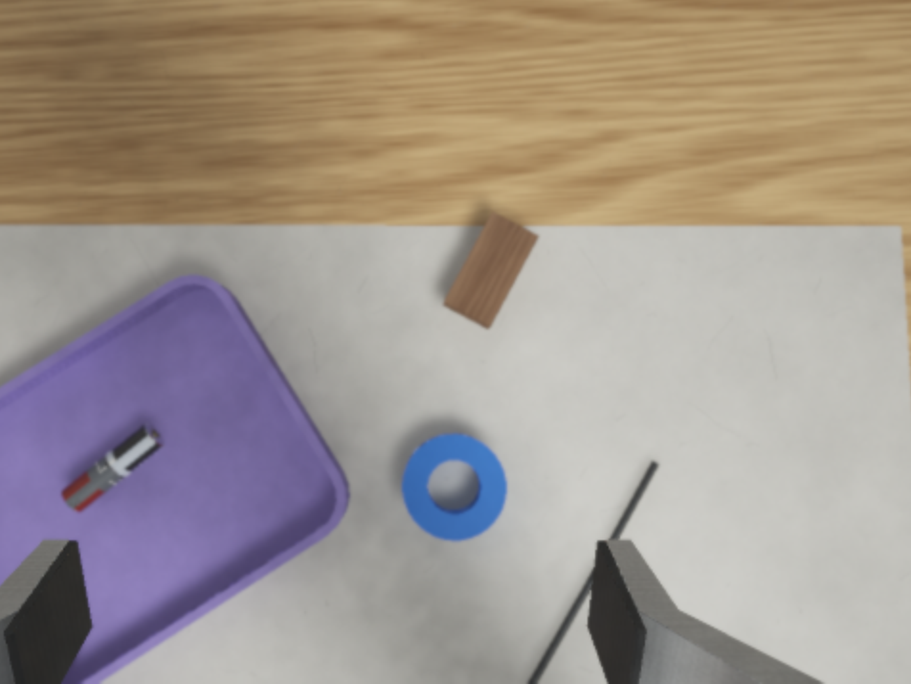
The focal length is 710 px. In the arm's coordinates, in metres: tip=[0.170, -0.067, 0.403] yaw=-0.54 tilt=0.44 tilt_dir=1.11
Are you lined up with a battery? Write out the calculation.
Battery: at (111, 468)
Where the gripper would land: (397, 463)
Gap right in the picture ~ -0.173 m
Gap up in the picture ~ -0.002 m
Picture right, in the arm's axes = (cos(yaw), sin(yaw)) = (cos(-0.54), sin(-0.54)) = (0.858, -0.514)
Picture up, in the arm's axes = (-sin(yaw), cos(yaw)) = (0.514, 0.858)
Move = gap right * picture right + gap up * picture up = -0.173 * (0.858, -0.514) + (-0.002) * (0.514, 0.858) = (-0.149, 0.087) m
New position = tip + move = (0.170, -0.067) + (-0.149, 0.087) = (0.021, 0.020) m
Distance to move = sqrt((-0.149)**2 + 0.087**2) = 0.173 m
Lined up (within 0.02 m)? 0.173 >= 0.02, so no
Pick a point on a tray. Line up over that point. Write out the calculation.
Tray: at (165, 514)
Where the gripper would land: (397, 463)
Gap right in the picture ~ -0.145 m
Gap up in the picture ~ -0.032 m
Picture right, in the arm's axes = (cos(yaw), sin(yaw)) = (cos(-0.54), sin(-0.54)) = (0.858, -0.514)
Picture up, in the arm's axes = (-sin(yaw), cos(yaw)) = (0.514, 0.858)
Move = gap right * picture right + gap up * picture up = -0.145 * (0.858, -0.514) + (-0.032) * (0.514, 0.858) = (-0.141, 0.047) m
New position = tip + move = (0.170, -0.067) + (-0.141, 0.047) = (0.029, -0.020) m
Distance to move = sqrt((-0.141)**2 + 0.047**2) = 0.149 m
Already lined up (within 0.02 m)? 0.149 >= 0.02, so no
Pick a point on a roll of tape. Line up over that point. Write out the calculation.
Roll of tape: at (462, 518)
Where the gripper would land: (397, 463)
Gap right in the picture ~ 0.040 m
Gap up in the picture ~ -0.031 m
Picture right, in the arm's axes = (cos(yaw), sin(yaw)) = (cos(-0.54), sin(-0.54)) = (0.858, -0.514)
Picture up, in the arm's axes = (-sin(yaw), cos(yaw)) = (0.514, 0.858)
Move = gap right * picture right + gap up * picture up = 0.040 * (0.858, -0.514) + (-0.031) * (0.514, 0.858) = (0.018, -0.047) m
New position = tip + move = (0.170, -0.067) + (0.018, -0.047) = (0.188, -0.114) m
Distance to move = sqrt(0.018**2 + (-0.047)**2) = 0.050 m
Already lined up (within 0.02 m)? 0.050 >= 0.02, so no
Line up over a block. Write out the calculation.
Block: at (490, 271)
Where the gripper would land: (397, 463)
Gap right in the picture ~ 0.058 m
Gap up in the picture ~ 0.120 m
Picture right, in the arm's axes = (cos(yaw), sin(yaw)) = (cos(-0.54), sin(-0.54)) = (0.858, -0.514)
Picture up, in the arm's axes = (-sin(yaw), cos(yaw)) = (0.514, 0.858)
Move = gap right * picture right + gap up * picture up = 0.058 * (0.858, -0.514) + 0.120 * (0.514, 0.858) = (0.111, 0.073) m
New position = tip + move = (0.170, -0.067) + (0.111, 0.073) = (0.281, 0.006) m
Distance to move = sqrt(0.111**2 + 0.073**2) = 0.133 m
Already lined up (within 0.02 m)? 0.133 >= 0.02, so no
